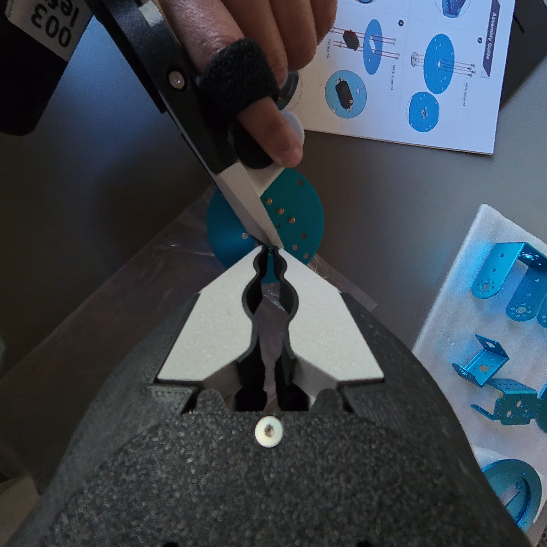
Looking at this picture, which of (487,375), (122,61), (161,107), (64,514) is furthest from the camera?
(487,375)

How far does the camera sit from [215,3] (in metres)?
0.093

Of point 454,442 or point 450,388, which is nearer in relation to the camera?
point 454,442

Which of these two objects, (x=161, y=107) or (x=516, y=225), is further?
(x=516, y=225)

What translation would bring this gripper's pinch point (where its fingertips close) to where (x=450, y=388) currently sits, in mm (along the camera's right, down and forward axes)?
(195, 141, 99)

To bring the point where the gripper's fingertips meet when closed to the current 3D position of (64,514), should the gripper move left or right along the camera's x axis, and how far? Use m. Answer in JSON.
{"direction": "left", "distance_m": 0.035}

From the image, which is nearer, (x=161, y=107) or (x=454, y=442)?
(x=454, y=442)

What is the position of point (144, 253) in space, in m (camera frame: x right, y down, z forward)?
(-0.105, -0.016, 0.187)

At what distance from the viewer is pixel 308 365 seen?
68 millimetres

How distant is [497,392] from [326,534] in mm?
349

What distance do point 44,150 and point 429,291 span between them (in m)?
0.356

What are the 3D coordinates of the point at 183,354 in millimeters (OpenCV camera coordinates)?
(-28, 25, 71)

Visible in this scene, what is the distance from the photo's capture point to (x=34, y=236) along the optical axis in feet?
0.563

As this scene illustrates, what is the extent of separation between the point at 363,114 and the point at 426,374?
22.9cm

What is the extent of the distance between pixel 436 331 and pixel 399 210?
133mm

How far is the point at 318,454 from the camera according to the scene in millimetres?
46

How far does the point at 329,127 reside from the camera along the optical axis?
0.672ft

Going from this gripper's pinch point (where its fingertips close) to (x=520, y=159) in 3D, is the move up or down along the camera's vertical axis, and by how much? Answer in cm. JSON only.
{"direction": "up", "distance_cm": 10.7}

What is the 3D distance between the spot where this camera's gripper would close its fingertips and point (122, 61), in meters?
0.183

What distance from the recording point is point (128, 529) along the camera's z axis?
0.124 feet

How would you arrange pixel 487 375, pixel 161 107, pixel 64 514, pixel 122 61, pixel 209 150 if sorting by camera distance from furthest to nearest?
pixel 487 375 > pixel 122 61 > pixel 161 107 > pixel 209 150 > pixel 64 514

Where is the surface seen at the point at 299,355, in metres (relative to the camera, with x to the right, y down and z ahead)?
(0.008, 0.025, 0.070)

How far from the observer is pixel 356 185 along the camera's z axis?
0.705 ft

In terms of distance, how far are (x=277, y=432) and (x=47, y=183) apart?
0.756 feet

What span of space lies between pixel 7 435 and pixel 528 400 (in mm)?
477

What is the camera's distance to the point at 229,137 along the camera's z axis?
119 millimetres

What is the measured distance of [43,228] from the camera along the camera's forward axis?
0.566 feet
